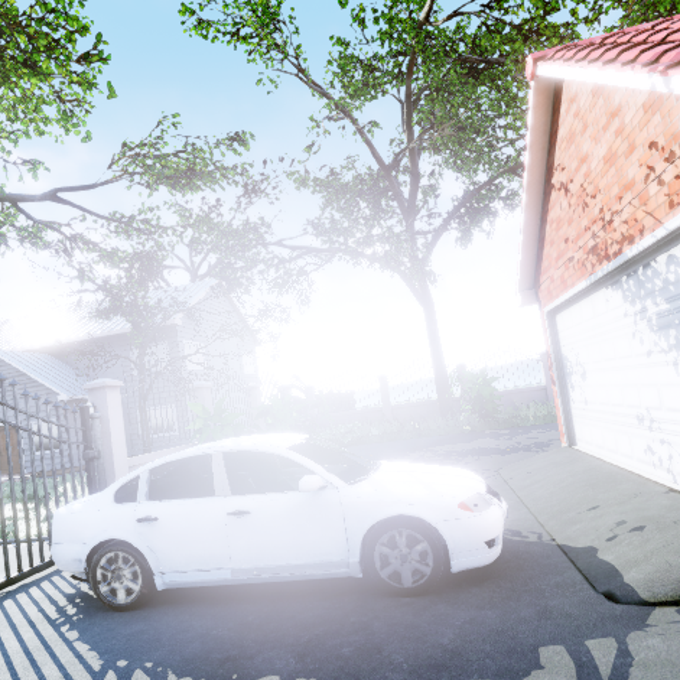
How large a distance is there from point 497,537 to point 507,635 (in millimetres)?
1016

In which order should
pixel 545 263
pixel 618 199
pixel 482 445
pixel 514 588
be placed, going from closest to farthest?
pixel 514 588, pixel 618 199, pixel 545 263, pixel 482 445

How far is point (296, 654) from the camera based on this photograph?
121 inches

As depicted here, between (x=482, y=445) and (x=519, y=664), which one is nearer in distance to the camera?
(x=519, y=664)

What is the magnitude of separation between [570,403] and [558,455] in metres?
1.01

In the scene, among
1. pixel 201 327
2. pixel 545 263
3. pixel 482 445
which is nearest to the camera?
pixel 545 263

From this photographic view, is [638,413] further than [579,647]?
Yes

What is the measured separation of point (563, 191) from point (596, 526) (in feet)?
15.5

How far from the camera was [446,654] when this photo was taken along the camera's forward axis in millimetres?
2850

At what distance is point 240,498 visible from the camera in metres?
4.15

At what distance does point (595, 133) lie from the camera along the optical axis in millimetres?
5634

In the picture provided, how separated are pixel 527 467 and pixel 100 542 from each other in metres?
6.63

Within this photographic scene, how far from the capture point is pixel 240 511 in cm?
407

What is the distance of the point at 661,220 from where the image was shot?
4.42 metres

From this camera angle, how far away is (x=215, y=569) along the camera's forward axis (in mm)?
4084

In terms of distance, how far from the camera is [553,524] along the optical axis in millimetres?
5027

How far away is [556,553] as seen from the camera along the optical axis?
429 cm

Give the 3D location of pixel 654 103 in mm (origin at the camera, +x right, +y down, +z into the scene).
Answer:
(2794, -2079, 4327)

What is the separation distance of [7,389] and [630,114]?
2296 centimetres

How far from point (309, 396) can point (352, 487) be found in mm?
16316

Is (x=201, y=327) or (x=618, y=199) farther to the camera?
(x=201, y=327)

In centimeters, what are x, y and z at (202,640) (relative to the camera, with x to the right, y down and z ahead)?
(-108, 237, 345)

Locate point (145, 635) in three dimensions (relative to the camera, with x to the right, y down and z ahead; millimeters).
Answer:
(-1628, 2478, 3647)
